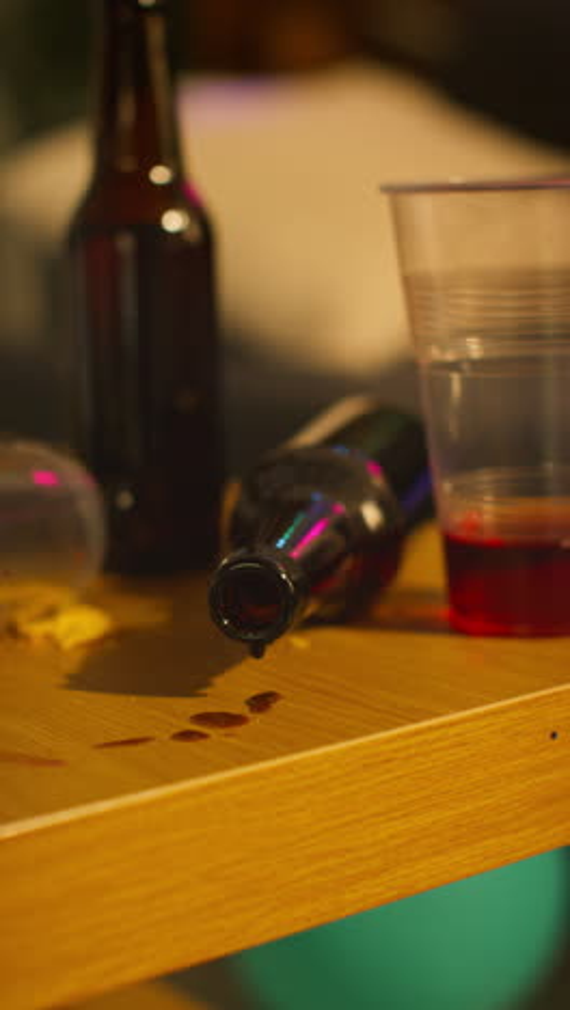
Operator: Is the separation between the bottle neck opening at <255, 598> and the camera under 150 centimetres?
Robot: Yes.
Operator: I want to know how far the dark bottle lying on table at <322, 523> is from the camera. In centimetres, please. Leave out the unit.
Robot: 69
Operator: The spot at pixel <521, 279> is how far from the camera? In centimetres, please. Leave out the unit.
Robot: 67
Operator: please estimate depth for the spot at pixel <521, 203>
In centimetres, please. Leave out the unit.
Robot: 65
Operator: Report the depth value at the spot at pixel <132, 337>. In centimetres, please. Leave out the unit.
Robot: 79
